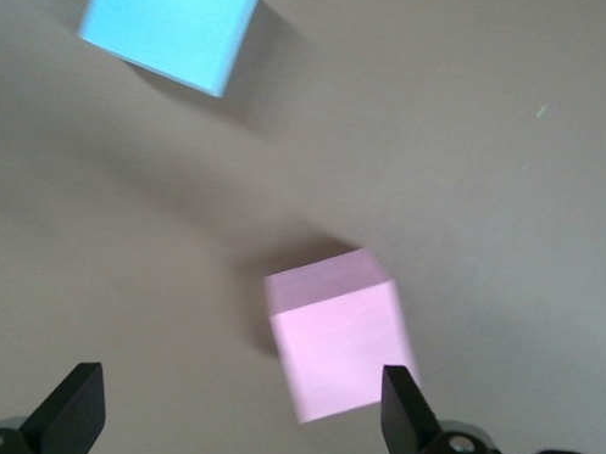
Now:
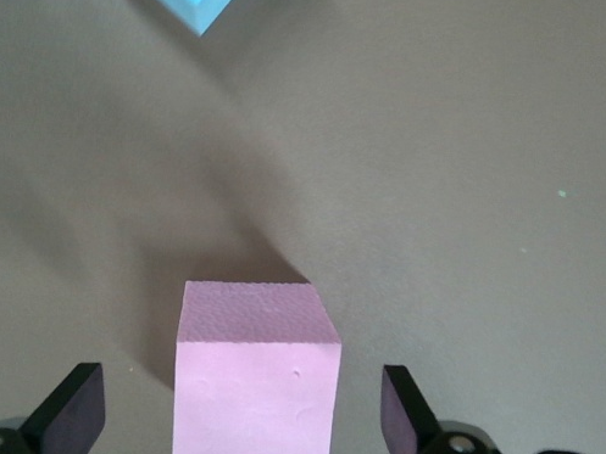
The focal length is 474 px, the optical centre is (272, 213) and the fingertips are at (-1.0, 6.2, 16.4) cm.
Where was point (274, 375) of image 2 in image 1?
[349, 319]
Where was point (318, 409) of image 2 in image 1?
[390, 334]
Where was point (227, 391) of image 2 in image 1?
[318, 340]
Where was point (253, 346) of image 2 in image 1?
[326, 303]
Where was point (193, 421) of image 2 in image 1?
[301, 369]
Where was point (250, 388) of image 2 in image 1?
[334, 333]
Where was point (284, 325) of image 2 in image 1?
[345, 282]
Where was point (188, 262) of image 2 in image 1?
[263, 262]
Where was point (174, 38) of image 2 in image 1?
[201, 105]
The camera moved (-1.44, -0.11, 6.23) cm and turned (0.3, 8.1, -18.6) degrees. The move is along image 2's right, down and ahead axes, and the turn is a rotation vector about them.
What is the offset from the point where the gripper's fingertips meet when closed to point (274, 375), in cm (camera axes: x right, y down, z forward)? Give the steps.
Same point in image 1: (349, 319)
Lens distortion: small
Without the rotation = (349, 319) rotated by (-0.3, -8.1, 18.6) degrees = (245, 329)
Shift in y = 329 - 375 = -46 px
Pixels from centre = 329 - 213 = 116 px
Depth = (focal length · move down - pixels from centre · move ahead) / shift = (474 · (-0.11) - 116 · 6.23) / (-46) = (-52.14 - 722.68) / (-46) = -774.82 / (-46) = 16.8 cm
Right of the camera = (x - centre x) · depth / focal length = (274 - 272) · 16.8 / 474 = 0.1 cm
Down from the camera = (y - centre y) · depth / focal length = (375 - 213) · 16.8 / 474 = 5.7 cm
From the fingertips = (right, down, depth) - fingertips = (0.1, 5.7, 16.8) - (-1.0, 6.2, 16.4) = (1.1, -0.5, 0.4) cm
Is that point where the fingertips would close? yes
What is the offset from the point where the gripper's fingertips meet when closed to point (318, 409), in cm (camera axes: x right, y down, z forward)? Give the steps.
Same point in image 1: (390, 334)
Lens distortion: small
Without the rotation = (390, 334) rotated by (-0.3, -8.1, 18.6) degrees = (278, 354)
Shift in y = 354 - 409 = -55 px
Pixels from centre = 354 - 213 = 141 px
Depth = (focal length · move down - pixels from centre · move ahead) / shift = (474 · (-0.11) - 141 · 6.23) / (-55) = (-52.14 - 878.43) / (-55) = -930.57 / (-55) = 16.9 cm
Right of the camera = (x - centre x) · depth / focal length = (318 - 272) · 16.9 / 474 = 1.6 cm
Down from the camera = (y - centre y) · depth / focal length = (409 - 213) · 16.9 / 474 = 7.0 cm
From the fingertips = (right, down, depth) - fingertips = (1.6, 7.0, 16.9) - (-1.0, 6.2, 16.4) = (2.6, 0.8, 0.5) cm
Is that point where the fingertips would close? maybe
